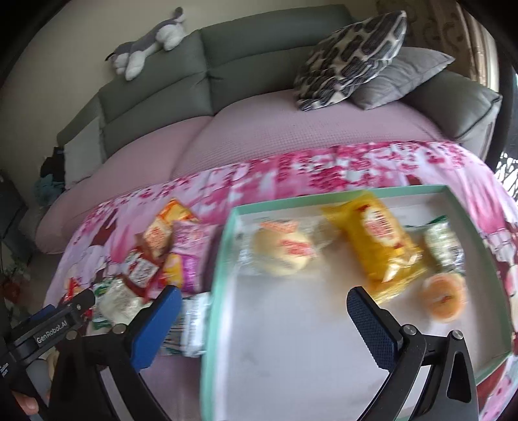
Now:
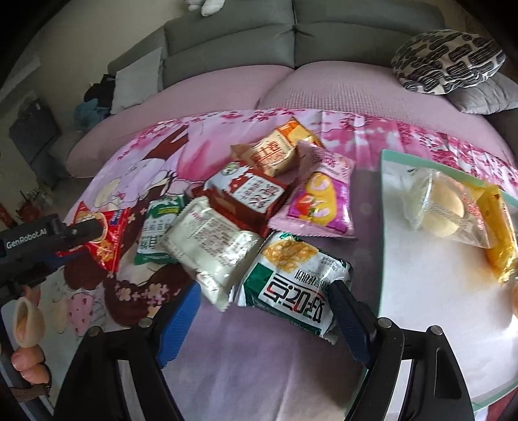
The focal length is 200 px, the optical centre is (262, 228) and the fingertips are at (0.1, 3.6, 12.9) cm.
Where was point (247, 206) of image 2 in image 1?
[135, 284]
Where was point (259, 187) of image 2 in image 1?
[144, 268]
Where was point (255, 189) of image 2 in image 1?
[141, 270]
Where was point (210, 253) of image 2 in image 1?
[119, 310]
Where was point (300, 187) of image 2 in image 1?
[162, 266]
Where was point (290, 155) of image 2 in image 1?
[169, 234]
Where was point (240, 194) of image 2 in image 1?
[132, 276]
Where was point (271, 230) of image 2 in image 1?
[151, 296]
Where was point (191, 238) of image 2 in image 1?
[110, 303]
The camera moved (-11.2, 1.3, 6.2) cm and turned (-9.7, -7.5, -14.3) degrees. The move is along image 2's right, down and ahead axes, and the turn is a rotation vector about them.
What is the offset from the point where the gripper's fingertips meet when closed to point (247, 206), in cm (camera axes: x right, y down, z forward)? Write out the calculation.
In image 1: (135, 284)
Lens distortion: too large to triangulate
Depth ~ 15.1 cm
Right of the camera = (x - centre x) * depth / focal length = (247 - 262) * 15.1 / 200 = -1.1 cm
Down from the camera = (y - centre y) * depth / focal length = (206 - 228) * 15.1 / 200 = -1.7 cm
Offset = (right, down, depth) - fingertips = (-1.1, -1.7, 15.1) - (0.1, 3.6, 12.9) = (-1.2, -5.3, 2.2) cm
Between the fingers? no
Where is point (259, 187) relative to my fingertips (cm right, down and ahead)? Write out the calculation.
In image 1: (144, 268)
Lens distortion: too large to triangulate
Depth ~ 16.0 cm
Right of the camera = (x - centre x) * depth / focal length = (259 - 262) * 16.0 / 200 = -0.2 cm
Down from the camera = (y - centre y) * depth / focal length = (187 - 228) * 16.0 / 200 = -3.3 cm
Offset = (right, down, depth) - fingertips = (-0.2, -3.3, 16.0) - (0.1, 3.6, 12.9) = (-0.3, -6.9, 3.1) cm
Between the fingers? no
